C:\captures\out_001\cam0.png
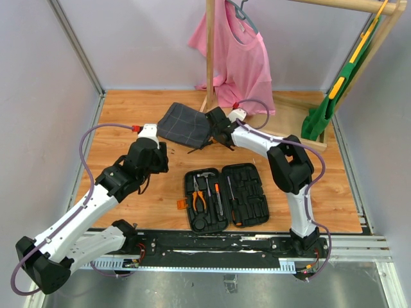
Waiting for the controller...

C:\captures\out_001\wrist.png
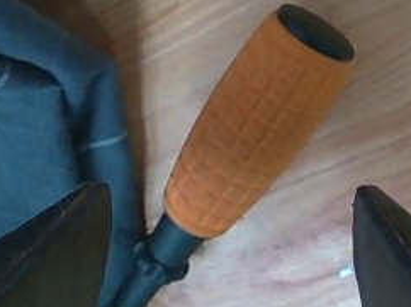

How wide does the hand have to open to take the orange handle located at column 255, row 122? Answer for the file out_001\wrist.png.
2.7 cm
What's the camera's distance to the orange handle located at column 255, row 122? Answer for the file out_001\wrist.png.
15.9 cm
